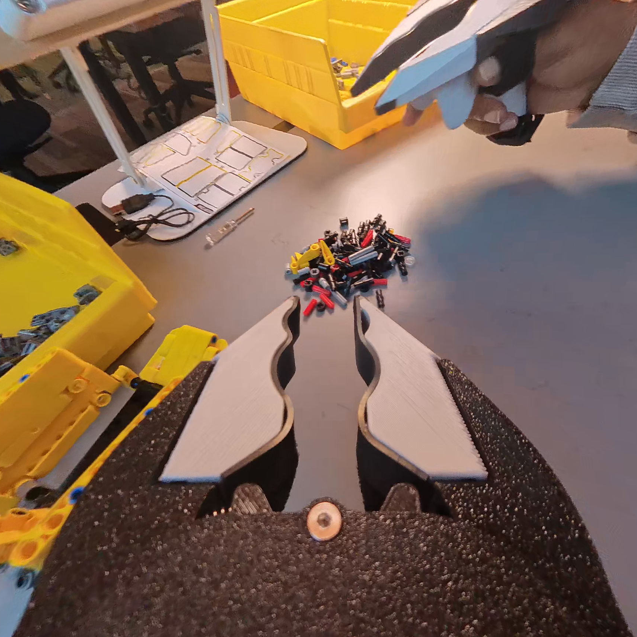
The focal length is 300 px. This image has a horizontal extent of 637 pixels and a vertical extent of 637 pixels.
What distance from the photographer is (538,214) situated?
0.852 ft

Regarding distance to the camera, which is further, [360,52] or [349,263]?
[360,52]

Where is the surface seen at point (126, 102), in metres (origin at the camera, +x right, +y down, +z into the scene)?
(-1.529, -1.732, 2.580)

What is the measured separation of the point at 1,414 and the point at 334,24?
2.164 feet

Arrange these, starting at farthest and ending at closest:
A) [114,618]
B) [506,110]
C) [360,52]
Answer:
1. [360,52]
2. [506,110]
3. [114,618]

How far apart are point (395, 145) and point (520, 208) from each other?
0.556 ft

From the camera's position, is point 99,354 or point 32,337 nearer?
point 99,354

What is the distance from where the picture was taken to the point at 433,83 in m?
0.196

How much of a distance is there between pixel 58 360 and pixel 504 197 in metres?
0.358

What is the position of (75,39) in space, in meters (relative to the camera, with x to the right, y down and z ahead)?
(-0.171, -0.197, 0.232)

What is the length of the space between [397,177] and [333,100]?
0.337 feet

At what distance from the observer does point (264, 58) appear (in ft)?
1.267

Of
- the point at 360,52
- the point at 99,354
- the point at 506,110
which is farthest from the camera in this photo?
the point at 360,52

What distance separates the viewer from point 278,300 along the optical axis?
0.821ft

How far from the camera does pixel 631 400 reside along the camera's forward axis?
16.1cm

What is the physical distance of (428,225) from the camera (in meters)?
0.273

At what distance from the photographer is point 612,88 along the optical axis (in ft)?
0.762

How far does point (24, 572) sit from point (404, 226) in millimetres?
315

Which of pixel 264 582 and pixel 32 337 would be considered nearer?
pixel 264 582

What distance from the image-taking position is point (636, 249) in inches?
8.68

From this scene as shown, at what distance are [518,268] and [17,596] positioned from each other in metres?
0.372

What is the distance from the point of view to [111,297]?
0.205 meters

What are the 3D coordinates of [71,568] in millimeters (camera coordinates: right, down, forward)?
(-41, 42, 50)
